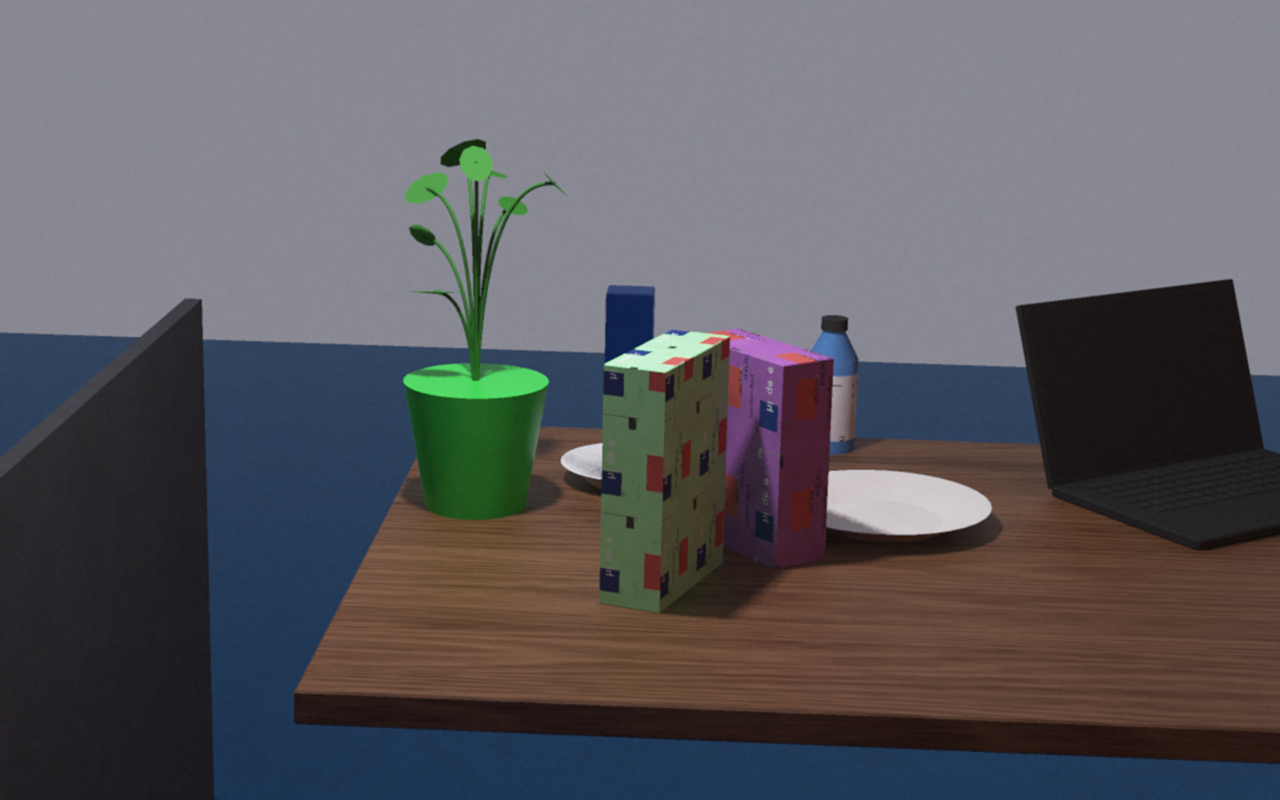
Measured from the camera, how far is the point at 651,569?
81.25 inches

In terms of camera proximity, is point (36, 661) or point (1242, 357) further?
point (1242, 357)

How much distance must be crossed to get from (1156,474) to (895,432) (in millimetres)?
3792

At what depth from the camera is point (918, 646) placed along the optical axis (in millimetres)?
2005

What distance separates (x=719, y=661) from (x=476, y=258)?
554 millimetres

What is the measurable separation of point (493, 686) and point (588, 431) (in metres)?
0.80

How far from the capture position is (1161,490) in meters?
2.44

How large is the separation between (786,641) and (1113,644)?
287mm

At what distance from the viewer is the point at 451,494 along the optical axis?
2.32 metres

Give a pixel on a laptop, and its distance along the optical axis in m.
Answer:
[1153, 412], 2.538 m

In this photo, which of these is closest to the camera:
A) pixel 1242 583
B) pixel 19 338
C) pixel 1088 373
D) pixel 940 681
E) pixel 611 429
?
pixel 940 681

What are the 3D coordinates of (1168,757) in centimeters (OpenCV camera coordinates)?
(42.4, 28.7, 185.0)

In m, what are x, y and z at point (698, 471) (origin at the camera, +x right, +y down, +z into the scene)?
(0.054, 0.066, 2.120)

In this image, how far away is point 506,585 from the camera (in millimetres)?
2136

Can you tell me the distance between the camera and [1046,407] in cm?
246.0

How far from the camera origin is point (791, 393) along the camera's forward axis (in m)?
2.16

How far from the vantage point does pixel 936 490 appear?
2413mm

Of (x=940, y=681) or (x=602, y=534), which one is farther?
(x=602, y=534)

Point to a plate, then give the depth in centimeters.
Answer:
[899, 506], 239.3 centimeters
